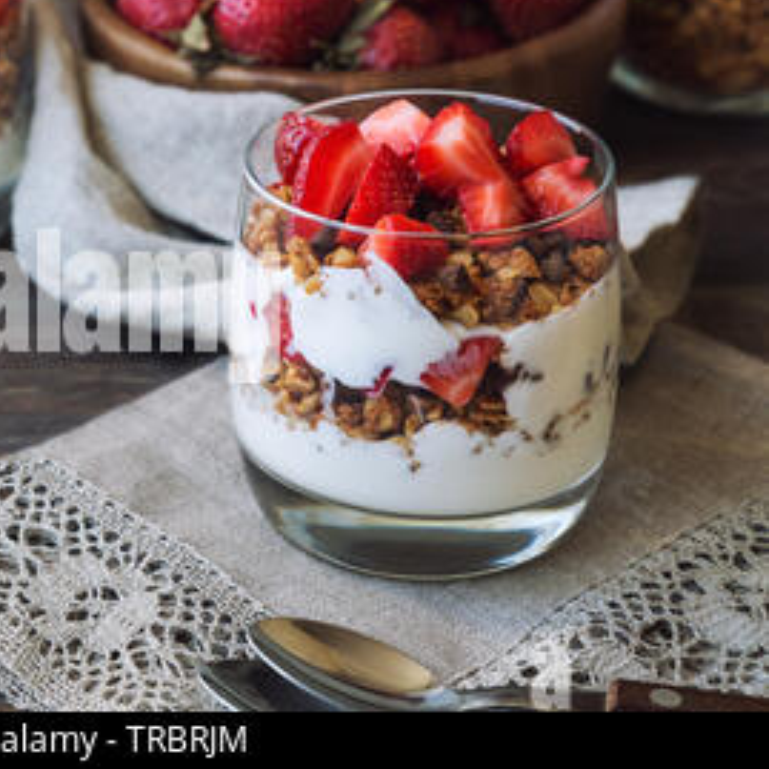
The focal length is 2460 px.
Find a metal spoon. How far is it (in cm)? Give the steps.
Location: (367, 670)
Edges: (252, 638), (553, 707)
Apparent span = sqrt((553 - 252)^2 + (707 - 638)^2) = 309 px
Real span ≈ 6.3 cm
Depth = focal length * real span / apparent span = 2460 * 6.3 / 309 = 50.2 cm
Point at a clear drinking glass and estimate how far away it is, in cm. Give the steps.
Location: (384, 355)
Edges: (401, 573), (453, 92)
Apparent span = sqrt((453 - 401)^2 + (573 - 92)^2) = 484 px
Real span ≈ 10.1 cm
Depth = focal length * real span / apparent span = 2460 * 10.1 / 484 = 51.3 cm
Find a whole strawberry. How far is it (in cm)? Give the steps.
Location: (278, 7)
Edges: (215, 7), (353, 7)
Apparent span = 353 - 215 = 138 px
Real span ≈ 3.6 cm
Depth = focal length * real span / apparent span = 2460 * 3.6 / 138 = 64.2 cm
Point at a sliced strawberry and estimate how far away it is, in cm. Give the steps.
Location: (330, 175)
Edges: (298, 235), (353, 124)
Apparent span = sqrt((353 - 298)^2 + (235 - 124)^2) = 124 px
Real span ≈ 2.6 cm
Depth = focal length * real span / apparent span = 2460 * 2.6 / 124 = 51.6 cm
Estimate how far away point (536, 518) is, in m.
0.53
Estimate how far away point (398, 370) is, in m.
0.50
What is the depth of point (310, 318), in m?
0.51
